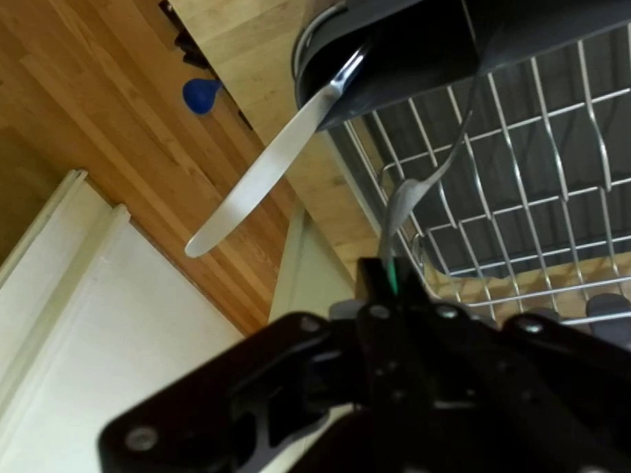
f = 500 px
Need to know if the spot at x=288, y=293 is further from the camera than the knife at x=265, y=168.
yes
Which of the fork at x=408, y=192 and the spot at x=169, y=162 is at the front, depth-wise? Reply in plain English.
the fork at x=408, y=192
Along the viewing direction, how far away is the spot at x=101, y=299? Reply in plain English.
The camera is 65.6 inches from the spot at x=101, y=299.
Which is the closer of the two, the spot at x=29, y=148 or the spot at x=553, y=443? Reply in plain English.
I'd say the spot at x=553, y=443.
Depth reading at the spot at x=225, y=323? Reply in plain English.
It's 90.5 inches away.
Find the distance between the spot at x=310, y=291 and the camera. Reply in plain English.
The depth is 43.4 inches.
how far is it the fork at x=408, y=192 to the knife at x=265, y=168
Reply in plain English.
I'd say 5.2 inches.
